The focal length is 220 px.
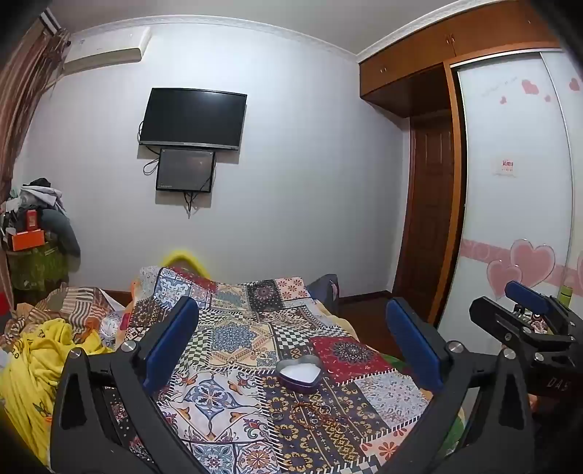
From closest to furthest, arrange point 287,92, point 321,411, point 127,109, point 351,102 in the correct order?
point 321,411
point 127,109
point 287,92
point 351,102

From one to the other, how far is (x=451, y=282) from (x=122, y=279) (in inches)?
88.18

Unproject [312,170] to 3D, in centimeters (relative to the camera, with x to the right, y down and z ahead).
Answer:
(16.5, -52.3, 175.2)

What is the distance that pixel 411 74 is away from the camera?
1.187 m

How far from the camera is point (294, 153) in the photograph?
5.478ft

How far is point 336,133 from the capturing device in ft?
5.822

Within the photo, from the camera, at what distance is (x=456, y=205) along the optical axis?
1.014 meters

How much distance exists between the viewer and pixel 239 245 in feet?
5.366

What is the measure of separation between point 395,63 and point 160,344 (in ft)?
6.930

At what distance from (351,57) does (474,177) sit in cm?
171.6

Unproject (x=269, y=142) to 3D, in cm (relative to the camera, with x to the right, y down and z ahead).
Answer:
(-17.2, -69.6, 158.1)

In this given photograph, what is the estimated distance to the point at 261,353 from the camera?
487mm

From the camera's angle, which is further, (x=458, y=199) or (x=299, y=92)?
(x=299, y=92)

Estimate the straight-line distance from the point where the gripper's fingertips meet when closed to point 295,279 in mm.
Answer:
960

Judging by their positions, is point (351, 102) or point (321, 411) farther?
point (351, 102)

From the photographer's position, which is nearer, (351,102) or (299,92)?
(299,92)

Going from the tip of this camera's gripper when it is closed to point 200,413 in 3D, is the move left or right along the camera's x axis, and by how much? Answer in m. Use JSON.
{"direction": "left", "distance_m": 0.145}

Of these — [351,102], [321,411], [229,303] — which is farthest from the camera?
[351,102]

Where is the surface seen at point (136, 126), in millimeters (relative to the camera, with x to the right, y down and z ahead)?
(-1114, -776, 1173)

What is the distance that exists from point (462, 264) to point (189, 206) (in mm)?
1794

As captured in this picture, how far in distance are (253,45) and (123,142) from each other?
129.3 cm

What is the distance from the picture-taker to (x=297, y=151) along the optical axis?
5.506 feet

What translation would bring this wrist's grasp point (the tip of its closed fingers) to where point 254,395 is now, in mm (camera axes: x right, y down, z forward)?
(-73, 278, 220)

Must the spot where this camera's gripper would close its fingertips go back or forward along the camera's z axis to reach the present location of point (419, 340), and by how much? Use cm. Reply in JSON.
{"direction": "back", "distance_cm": 5.6}

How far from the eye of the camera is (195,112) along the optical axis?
50.11 inches

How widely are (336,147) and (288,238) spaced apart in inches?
34.69

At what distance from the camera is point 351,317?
189.9 centimetres
